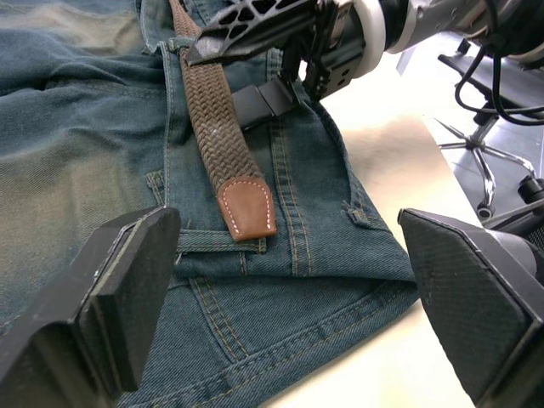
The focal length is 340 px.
Quick one: depth of pixel <396, 138>?
=> About 0.291 metres
Find the depth of pixel <155, 124>.
=> About 0.225 metres
Checking: how far is pixel <155, 124> from pixel <206, 291>?
=> About 0.119 metres
Out of pixel <363, 269> and pixel <181, 19>, which is closer in?
=> Pixel <363, 269>
How far is pixel <396, 138> to pixel <454, 292>?
=> About 0.238 metres
